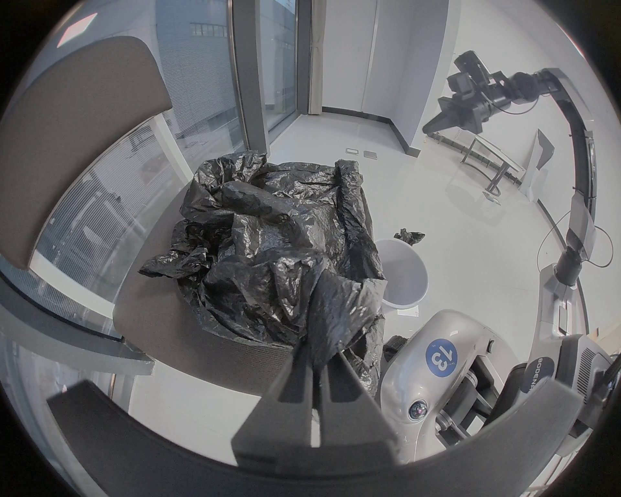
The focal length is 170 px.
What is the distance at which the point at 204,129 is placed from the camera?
70.4 cm

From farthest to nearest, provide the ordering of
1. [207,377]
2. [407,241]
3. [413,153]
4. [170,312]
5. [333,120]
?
[333,120] > [413,153] > [407,241] > [170,312] > [207,377]

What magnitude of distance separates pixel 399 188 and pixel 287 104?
67.59 inches

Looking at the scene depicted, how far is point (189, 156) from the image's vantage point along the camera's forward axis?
67.7 cm

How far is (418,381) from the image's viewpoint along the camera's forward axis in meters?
0.271

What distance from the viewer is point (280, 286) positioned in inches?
3.30

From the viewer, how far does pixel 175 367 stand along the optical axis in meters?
0.138

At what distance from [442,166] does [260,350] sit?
7.260 feet

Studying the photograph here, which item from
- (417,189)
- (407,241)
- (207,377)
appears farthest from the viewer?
(417,189)

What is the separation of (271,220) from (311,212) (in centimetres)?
4.4

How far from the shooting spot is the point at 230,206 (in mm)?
163

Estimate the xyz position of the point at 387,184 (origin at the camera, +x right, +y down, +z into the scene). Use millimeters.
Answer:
(552, -459, 1087)

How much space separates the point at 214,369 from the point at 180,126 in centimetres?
96.4

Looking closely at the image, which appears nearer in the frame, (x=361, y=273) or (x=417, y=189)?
(x=361, y=273)

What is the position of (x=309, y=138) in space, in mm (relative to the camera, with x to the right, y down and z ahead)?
(-10, -1101, 1478)

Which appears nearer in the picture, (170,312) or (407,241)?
(170,312)

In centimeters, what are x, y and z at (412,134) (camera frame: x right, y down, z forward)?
(103.7, -116.0, 131.9)

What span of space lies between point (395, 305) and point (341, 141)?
1.632 m

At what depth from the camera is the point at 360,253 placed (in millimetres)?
180

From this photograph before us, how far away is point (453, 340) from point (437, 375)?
108mm

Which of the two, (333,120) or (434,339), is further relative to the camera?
(333,120)

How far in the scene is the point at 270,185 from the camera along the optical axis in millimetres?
220

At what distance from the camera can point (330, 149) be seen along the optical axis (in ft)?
4.449
